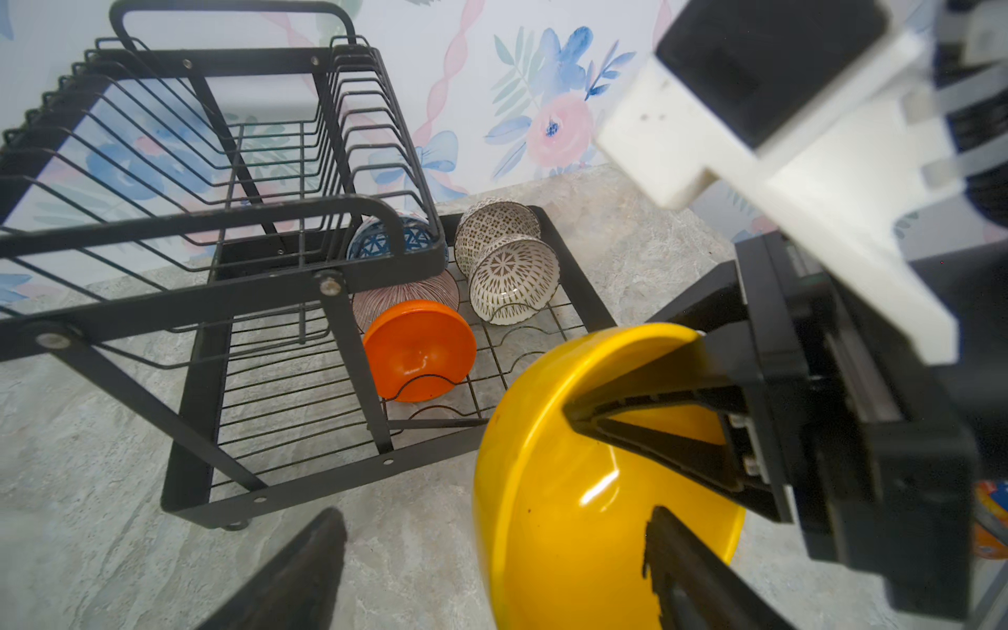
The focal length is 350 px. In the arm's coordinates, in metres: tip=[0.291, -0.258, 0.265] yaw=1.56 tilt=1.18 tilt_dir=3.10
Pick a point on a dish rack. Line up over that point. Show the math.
Dish rack: pixel (190, 226)
Spot straight below the gripper: (492, 527)
Gap right in the picture ≈ -0.105 m
Gap up in the picture ≈ 0.081 m
Picture right, in the arm's axes = (cos(yaw), sin(yaw)) = (cos(1.56), sin(1.56)) = (0.011, 1.000)
Picture up, in the arm's axes = (-sin(yaw), cos(yaw)) = (-1.000, 0.011)
Move = gap right × picture right + gap up × picture up = -0.105 × (0.011, 1.000) + 0.081 × (-1.000, 0.011) = (-0.082, -0.104) m
New position = tip + move = (0.291, -0.258) + (-0.082, -0.104) = (0.209, -0.362) m
Length of the move = √((-0.082)² + (-0.104)²) = 0.132 m
Already lined up (within 0.02 m)? 0.132 ≥ 0.02, so no
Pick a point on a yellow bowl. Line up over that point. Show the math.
Yellow bowl: pixel (556, 518)
Spot straight below the gripper: (492, 527)
Gap right in the picture ≈ 0.035 m
Gap up in the picture ≈ 0.018 m
Picture right, in the arm's axes = (cos(yaw), sin(yaw)) = (cos(1.56), sin(1.56)) = (0.011, 1.000)
Picture up, in the arm's axes = (-sin(yaw), cos(yaw)) = (-1.000, 0.011)
Move = gap right × picture right + gap up × picture up = 0.035 × (0.011, 1.000) + 0.018 × (-1.000, 0.011) = (-0.018, 0.035) m
New position = tip + move = (0.291, -0.258) + (-0.018, 0.035) = (0.273, -0.223) m
Length of the move = √((-0.018)² + 0.035²) = 0.039 m
Already lined up (within 0.02 m)? 0.039 ≥ 0.02, so no
